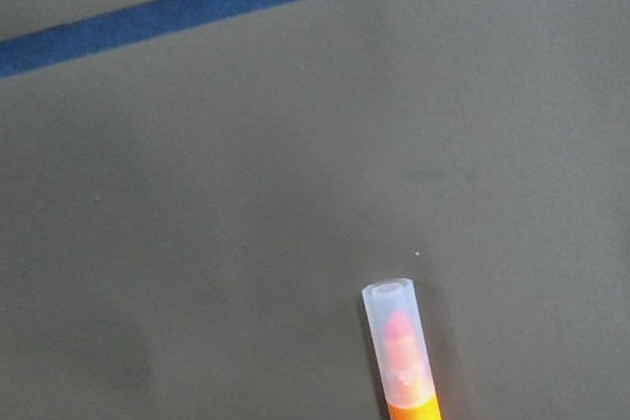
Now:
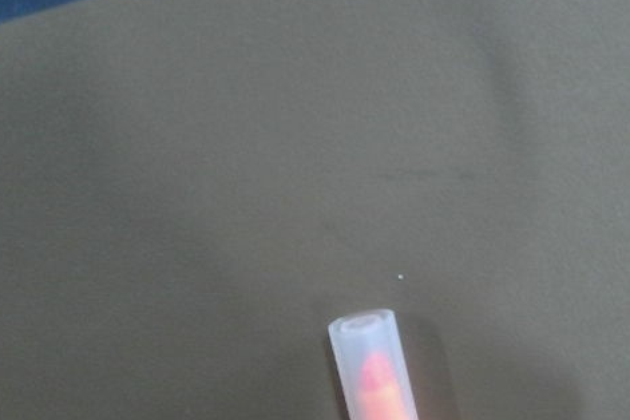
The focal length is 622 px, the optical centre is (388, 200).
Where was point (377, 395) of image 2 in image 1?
[399, 343]
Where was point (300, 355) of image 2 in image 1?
[338, 312]
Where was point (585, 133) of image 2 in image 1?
[563, 145]
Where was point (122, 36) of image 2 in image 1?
[203, 63]
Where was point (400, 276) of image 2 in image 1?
[417, 253]
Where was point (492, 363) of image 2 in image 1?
[486, 320]
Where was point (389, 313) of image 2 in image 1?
[409, 281]
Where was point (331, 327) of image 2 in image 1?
[363, 291]
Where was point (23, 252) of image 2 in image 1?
[122, 230]
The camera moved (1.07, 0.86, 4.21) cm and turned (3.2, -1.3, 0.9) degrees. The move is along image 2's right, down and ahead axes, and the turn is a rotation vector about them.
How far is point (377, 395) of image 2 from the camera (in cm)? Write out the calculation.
Same point in image 1: (399, 343)
Lens distortion: small
Without the rotation = (399, 343) rotated by (-3.2, 1.3, -0.9) degrees = (416, 380)
Disparity in x = 416 - 377 = 39 px
Pixels from centre = 416 - 388 = 28 px
Depth = (focal length × move right - pixels from centre × move ahead) / disparity = (622 × 1.07 - 28 × 4.21) / 39 = (665.54 - 117.88) / 39 = 547.66 / 39 = 14.0 cm
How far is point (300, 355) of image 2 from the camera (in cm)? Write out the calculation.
Same point in image 1: (338, 312)
Lens distortion: small
Without the rotation = (338, 312) rotated by (-3.2, 1.3, -0.9) degrees = (354, 349)
Disparity in x = 354 - 300 = 54 px
Pixels from centre = 354 - 388 = -34 px
Depth = (focal length × move right - pixels from centre × move ahead) / disparity = (622 × 1.07 - (-34) × 4.21) / 54 = (665.54 - (-143.14)) / 54 = 808.68 / 54 = 15.0 cm
